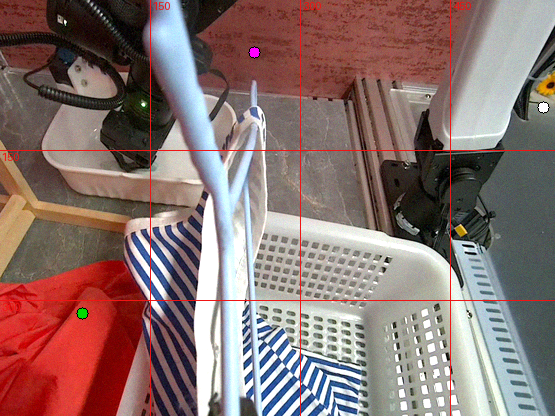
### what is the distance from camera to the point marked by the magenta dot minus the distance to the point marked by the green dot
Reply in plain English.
Roughly 35.2 cm.

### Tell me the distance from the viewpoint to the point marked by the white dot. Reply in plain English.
Its depth is about 70.6 cm.

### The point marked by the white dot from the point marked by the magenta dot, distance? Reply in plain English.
Best guess: 55.7 cm.

